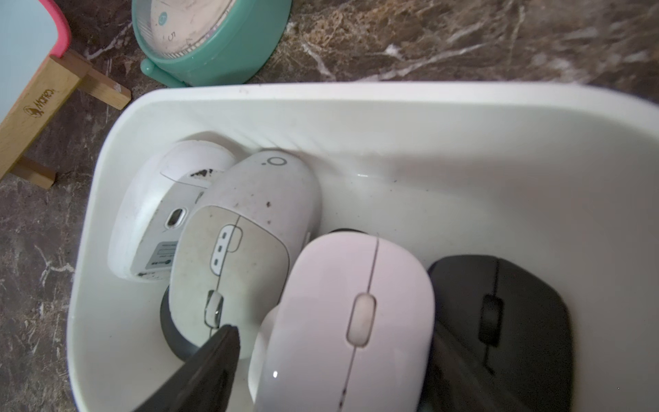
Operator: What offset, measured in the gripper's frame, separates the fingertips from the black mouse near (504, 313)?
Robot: 69 millimetres to the right; 12 millimetres up; 1 millimetre forward
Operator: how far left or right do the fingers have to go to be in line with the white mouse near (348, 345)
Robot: 7 millimetres to the right
